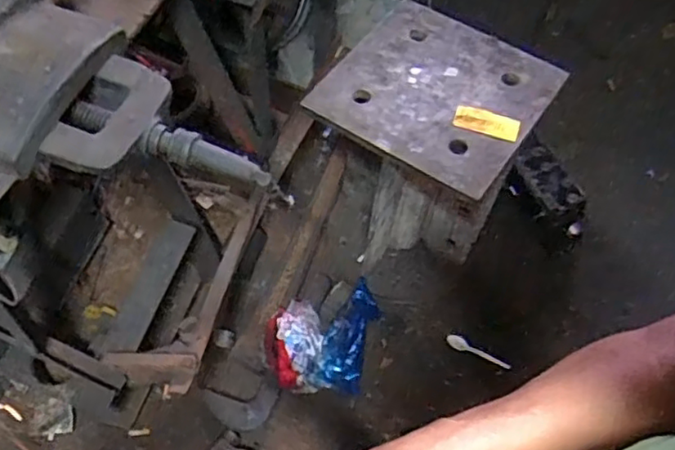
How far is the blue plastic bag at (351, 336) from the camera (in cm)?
138.9
